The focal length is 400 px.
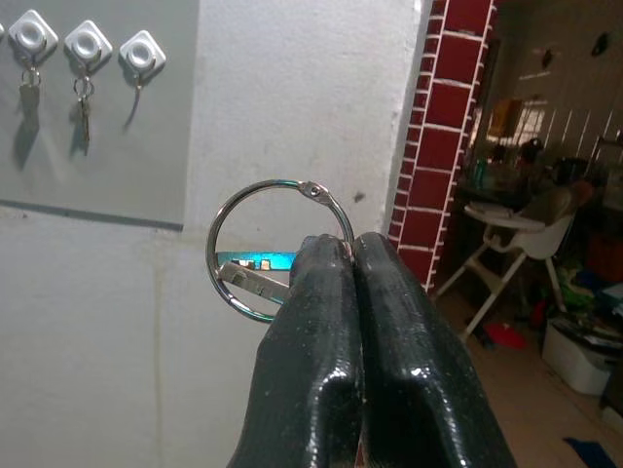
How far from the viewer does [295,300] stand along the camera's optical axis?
69 mm

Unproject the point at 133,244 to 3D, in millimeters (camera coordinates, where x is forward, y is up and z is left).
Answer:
(516, -24, 233)

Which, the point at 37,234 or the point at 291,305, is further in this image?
the point at 37,234

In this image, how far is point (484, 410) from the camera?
0.183ft

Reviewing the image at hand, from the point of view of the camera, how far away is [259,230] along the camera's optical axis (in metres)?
0.516

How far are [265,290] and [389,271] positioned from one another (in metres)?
0.046

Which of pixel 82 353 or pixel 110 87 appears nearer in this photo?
pixel 110 87

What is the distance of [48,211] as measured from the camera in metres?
0.499

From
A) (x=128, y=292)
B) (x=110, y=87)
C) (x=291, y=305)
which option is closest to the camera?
(x=291, y=305)

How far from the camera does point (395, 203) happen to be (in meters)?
0.488

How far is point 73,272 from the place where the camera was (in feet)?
1.723

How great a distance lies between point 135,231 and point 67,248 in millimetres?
94

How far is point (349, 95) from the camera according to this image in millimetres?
480

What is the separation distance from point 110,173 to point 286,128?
0.733 ft

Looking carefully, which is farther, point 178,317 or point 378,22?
point 178,317

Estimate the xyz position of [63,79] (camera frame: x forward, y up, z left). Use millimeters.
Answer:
(455, 168, 286)

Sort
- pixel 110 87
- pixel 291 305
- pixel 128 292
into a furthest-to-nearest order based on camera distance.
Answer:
pixel 128 292 > pixel 110 87 > pixel 291 305

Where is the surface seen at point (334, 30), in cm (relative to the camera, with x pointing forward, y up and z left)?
(46.2, 22.7, -2.6)

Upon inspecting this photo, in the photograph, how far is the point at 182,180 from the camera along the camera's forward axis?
19.45 inches

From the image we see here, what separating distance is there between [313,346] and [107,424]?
2.219ft

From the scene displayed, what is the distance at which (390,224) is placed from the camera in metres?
0.497

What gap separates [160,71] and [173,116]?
0.051 metres

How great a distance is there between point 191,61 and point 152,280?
282 mm
